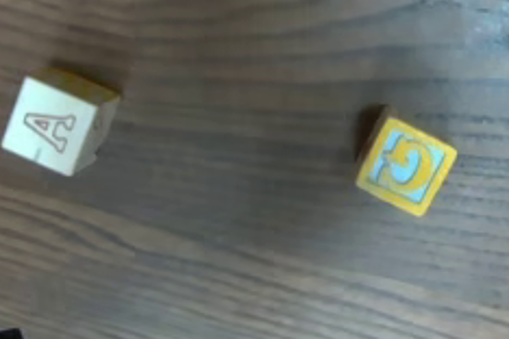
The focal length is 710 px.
**Question:** From this vantage point, how far off is the yellow cube at [410, 157]?
A: 26.5 centimetres
B: 13.1 centimetres
**Answer:** A

**Question:** Would a 5.6 centimetres slot accommodate the yellow cube at [410, 157] widthwise?
A: Yes
B: No
**Answer:** A

